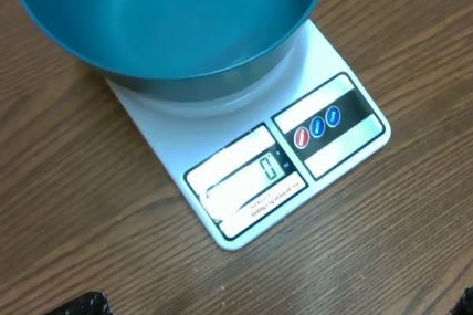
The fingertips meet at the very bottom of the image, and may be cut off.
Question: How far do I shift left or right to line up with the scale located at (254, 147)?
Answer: I'd say 2.2 cm left.

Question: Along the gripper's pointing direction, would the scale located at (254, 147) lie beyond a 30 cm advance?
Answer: Nope.

